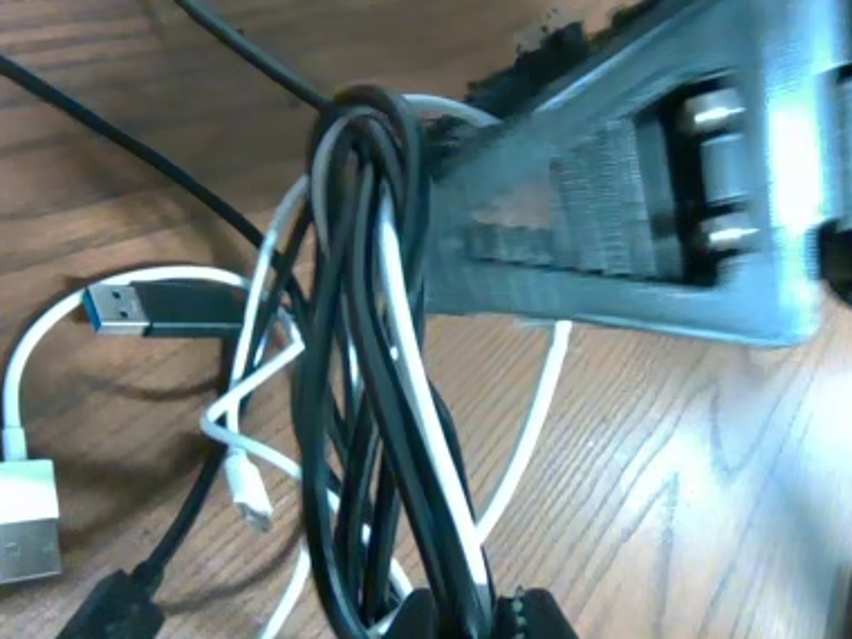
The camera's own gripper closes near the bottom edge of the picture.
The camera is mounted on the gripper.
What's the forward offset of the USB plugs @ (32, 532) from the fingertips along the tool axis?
About 59 mm, forward only.
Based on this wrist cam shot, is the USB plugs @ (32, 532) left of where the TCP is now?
Yes
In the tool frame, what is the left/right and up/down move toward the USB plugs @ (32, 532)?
It's 100 mm left and 31 mm down.
